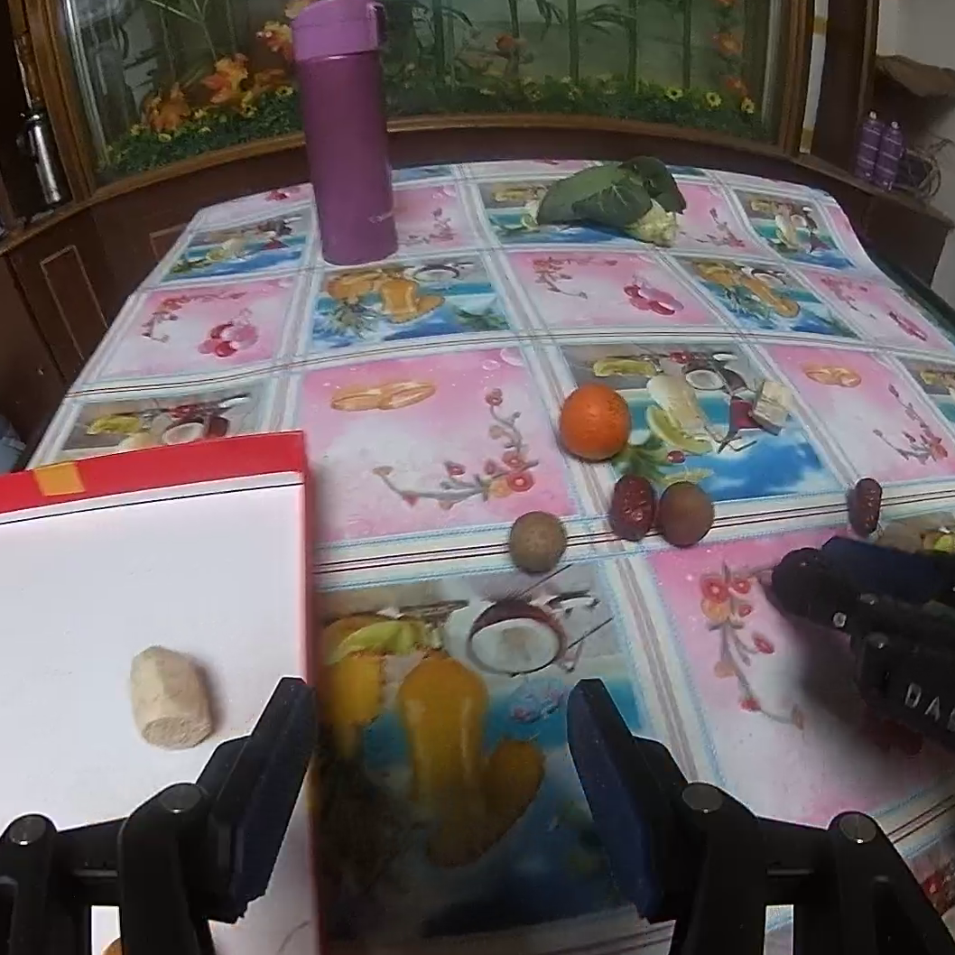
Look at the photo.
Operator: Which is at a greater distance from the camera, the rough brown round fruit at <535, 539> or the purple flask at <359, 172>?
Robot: purple flask
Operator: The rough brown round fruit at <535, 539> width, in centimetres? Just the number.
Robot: 2.1
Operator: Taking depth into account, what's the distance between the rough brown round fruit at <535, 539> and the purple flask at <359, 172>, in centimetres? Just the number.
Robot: 32.7
